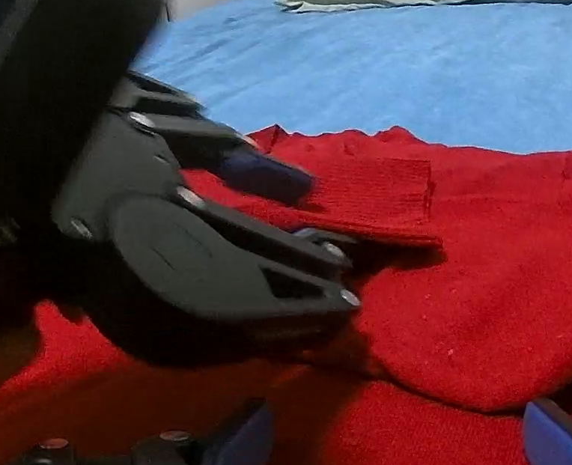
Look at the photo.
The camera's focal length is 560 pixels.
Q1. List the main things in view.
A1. robot gripper, red knit garment, blue fabric

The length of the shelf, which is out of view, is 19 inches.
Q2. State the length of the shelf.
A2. 19 inches

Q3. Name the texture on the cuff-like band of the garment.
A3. ribbed knit

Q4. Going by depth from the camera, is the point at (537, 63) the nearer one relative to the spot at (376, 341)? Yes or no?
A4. no

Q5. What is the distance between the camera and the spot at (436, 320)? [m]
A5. Its depth is about 0.158 m.

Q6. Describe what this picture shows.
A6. A dark robotic gripper reaches over a piece of knit clothing spread out on a cloth-covered surface, with the tips of another gripper at the bottom edge.

